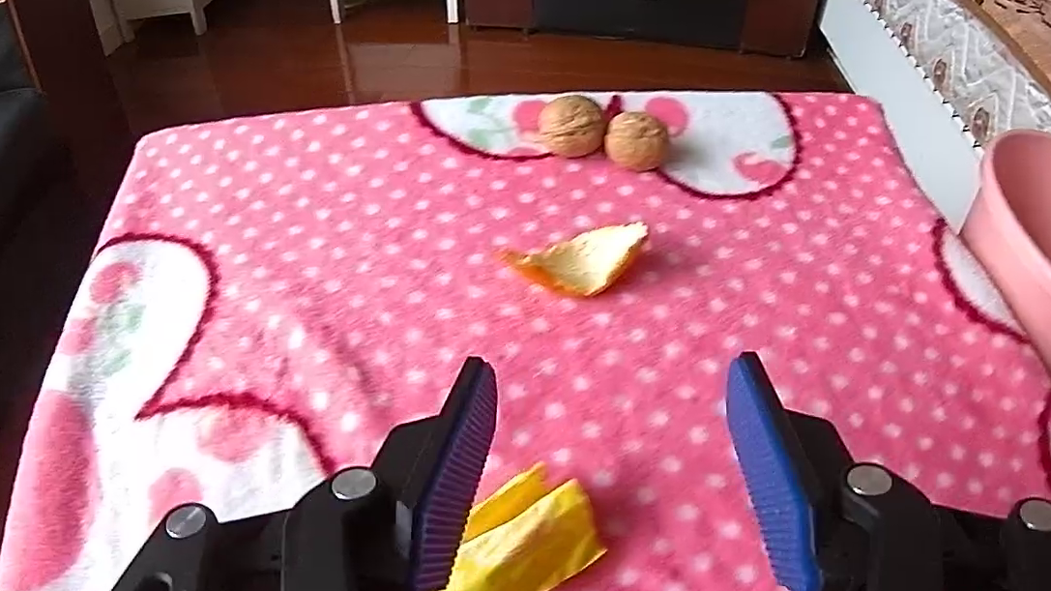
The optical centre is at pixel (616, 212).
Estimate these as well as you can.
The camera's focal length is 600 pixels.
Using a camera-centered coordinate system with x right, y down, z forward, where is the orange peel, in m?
(-0.017, 0.019, 0.283)

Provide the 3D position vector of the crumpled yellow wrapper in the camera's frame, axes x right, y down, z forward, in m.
(-0.031, 0.108, 0.165)

